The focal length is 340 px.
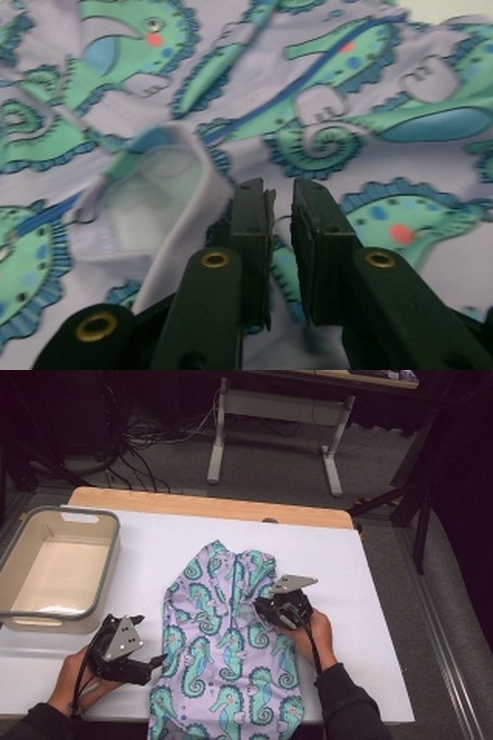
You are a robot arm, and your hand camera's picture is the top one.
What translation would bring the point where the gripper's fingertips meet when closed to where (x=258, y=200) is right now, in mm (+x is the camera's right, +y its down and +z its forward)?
(-7, -2, -23)

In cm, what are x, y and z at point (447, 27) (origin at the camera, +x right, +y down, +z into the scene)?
(9.8, -7.7, 16.0)

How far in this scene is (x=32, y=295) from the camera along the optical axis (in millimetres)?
110

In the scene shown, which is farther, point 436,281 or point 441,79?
point 441,79

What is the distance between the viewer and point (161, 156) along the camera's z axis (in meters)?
0.13

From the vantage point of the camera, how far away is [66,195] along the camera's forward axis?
0.402 feet

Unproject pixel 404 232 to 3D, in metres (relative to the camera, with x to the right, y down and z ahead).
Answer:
(0.050, 0.015, 0.105)

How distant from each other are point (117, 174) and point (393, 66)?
0.428ft

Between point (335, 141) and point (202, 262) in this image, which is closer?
point (202, 262)

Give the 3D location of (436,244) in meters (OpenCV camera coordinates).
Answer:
(0.055, 0.017, 0.096)

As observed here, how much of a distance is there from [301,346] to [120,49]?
157 mm

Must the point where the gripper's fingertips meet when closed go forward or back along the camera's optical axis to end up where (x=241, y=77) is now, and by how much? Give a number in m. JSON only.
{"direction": "forward", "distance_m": 0.054}

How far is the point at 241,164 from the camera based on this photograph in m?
0.11

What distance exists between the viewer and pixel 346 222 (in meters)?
0.08

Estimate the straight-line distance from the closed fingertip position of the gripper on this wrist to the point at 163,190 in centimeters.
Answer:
4.3

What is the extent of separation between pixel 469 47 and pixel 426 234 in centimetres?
10.4

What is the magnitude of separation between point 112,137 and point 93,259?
0.05m

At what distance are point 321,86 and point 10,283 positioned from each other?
0.14 m

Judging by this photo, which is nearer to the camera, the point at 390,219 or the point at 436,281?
the point at 436,281

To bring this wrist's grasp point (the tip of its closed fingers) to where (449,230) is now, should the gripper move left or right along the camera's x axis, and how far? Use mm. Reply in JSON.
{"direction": "right", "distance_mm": 51}

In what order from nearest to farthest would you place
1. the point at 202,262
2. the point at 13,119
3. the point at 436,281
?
the point at 202,262, the point at 436,281, the point at 13,119

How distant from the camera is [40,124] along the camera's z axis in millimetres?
142

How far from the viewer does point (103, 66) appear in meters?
0.16

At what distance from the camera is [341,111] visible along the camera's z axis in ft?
0.49

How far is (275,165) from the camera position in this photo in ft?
0.38

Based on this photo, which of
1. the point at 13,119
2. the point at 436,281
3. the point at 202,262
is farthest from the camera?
the point at 13,119

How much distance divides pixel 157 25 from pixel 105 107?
0.07 metres
